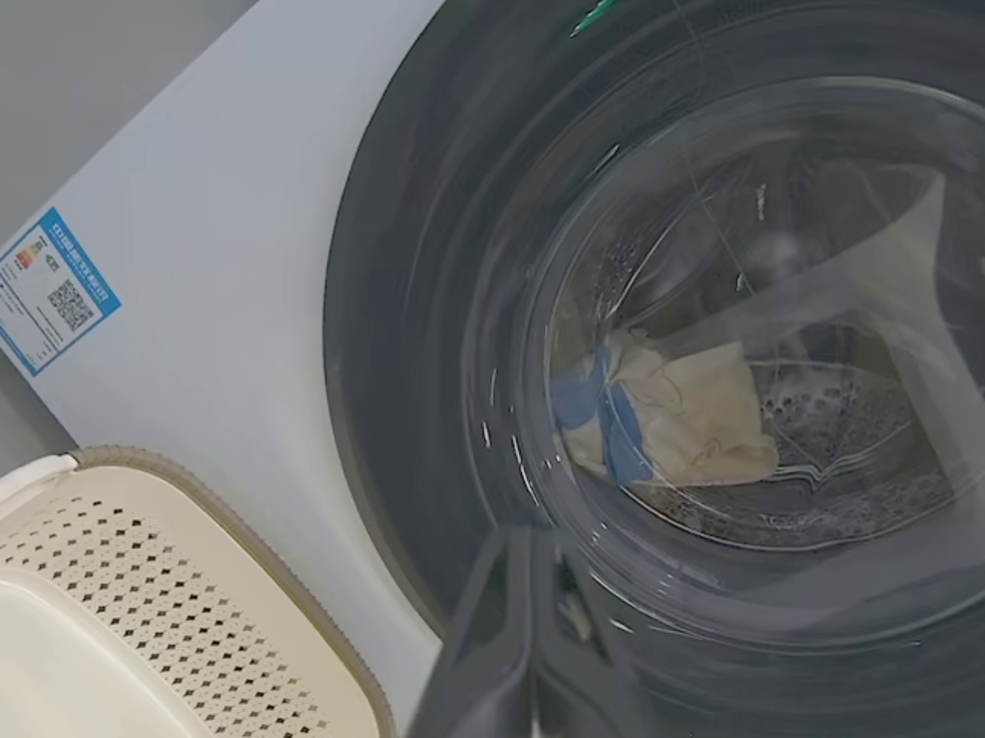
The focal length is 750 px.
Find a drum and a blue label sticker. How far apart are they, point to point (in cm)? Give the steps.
Drum: at (839, 431), depth: about 35.4 cm
Blue label sticker: at (41, 289), depth: about 37.9 cm
Difference in the image plane: about 40.4 cm
Depth difference = 37.9 - 35.4 = 2.5 cm
Total distance = sqrt(difference in the image plane^2 + depth difference^2) = sqrt(40.4^2 + 2.5^2) = 40.5 cm
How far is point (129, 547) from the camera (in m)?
0.402
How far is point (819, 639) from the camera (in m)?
0.385
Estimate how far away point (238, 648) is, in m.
0.437
